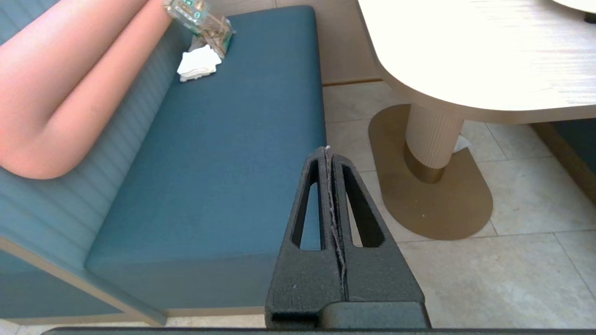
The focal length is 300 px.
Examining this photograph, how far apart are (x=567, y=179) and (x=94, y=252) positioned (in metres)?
1.527

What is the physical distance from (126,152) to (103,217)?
187 millimetres

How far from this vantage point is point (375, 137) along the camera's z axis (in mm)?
1374

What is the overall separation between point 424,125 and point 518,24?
1.907 feet

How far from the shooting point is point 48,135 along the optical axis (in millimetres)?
544

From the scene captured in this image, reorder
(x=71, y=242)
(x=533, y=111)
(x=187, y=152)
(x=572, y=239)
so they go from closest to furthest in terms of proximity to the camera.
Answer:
1. (x=533, y=111)
2. (x=71, y=242)
3. (x=187, y=152)
4. (x=572, y=239)

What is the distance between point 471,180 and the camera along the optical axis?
3.814 ft

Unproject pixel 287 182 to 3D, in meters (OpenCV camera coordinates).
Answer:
(-0.024, 0.027, 0.684)

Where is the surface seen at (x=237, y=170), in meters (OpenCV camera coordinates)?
(-0.144, 0.001, 0.723)

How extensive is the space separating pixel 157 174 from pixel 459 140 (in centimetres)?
119.3

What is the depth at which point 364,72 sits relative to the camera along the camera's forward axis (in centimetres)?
162.4

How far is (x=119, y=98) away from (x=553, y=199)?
56.13 inches

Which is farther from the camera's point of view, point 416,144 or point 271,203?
point 416,144

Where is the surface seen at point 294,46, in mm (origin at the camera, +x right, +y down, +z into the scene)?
(-12, -444, 1085)

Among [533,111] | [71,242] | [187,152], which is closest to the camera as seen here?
[533,111]

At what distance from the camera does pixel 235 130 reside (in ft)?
2.695

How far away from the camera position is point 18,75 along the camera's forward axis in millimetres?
512

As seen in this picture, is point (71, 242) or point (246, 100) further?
point (246, 100)

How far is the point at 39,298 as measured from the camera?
0.771 meters

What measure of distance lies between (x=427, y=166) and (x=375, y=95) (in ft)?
1.936

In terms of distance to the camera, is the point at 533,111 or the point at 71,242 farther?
the point at 71,242

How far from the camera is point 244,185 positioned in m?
0.690

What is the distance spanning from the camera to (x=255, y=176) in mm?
705
